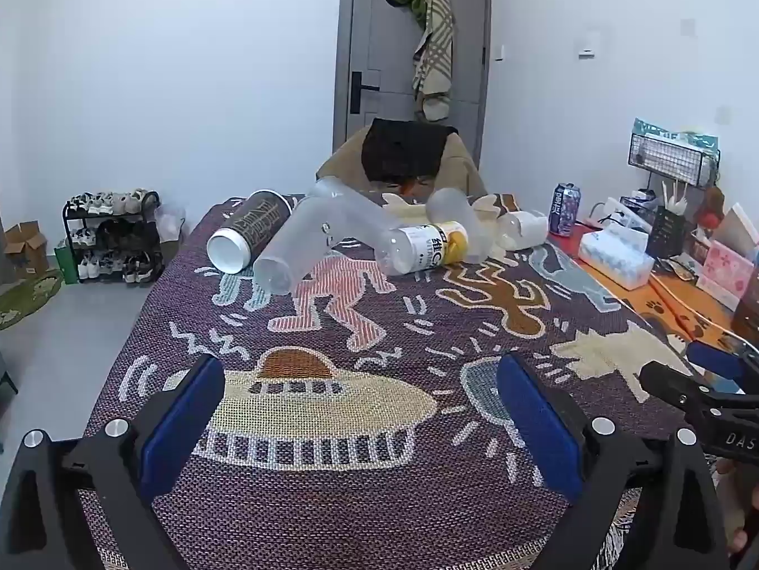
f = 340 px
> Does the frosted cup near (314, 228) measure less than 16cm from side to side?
yes
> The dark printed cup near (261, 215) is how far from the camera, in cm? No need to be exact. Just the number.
47
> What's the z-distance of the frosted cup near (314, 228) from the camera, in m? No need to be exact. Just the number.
0.46
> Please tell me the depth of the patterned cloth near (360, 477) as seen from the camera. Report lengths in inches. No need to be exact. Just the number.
8
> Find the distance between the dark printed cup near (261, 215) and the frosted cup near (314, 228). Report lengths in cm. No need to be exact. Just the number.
8
